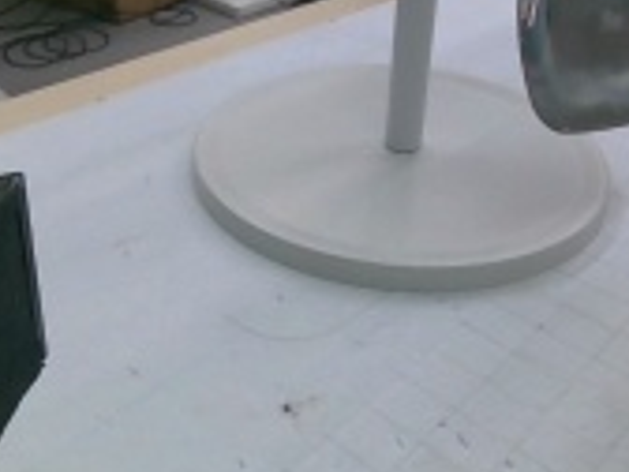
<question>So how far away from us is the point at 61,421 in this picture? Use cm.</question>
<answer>27.8 centimeters</answer>
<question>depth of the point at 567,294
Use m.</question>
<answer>0.339 meters</answer>
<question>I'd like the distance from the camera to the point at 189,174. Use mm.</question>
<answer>410 millimeters</answer>
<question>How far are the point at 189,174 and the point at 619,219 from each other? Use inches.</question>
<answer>8.4 inches</answer>
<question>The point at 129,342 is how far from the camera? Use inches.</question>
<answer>12.2 inches</answer>
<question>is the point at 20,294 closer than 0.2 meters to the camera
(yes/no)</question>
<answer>yes</answer>
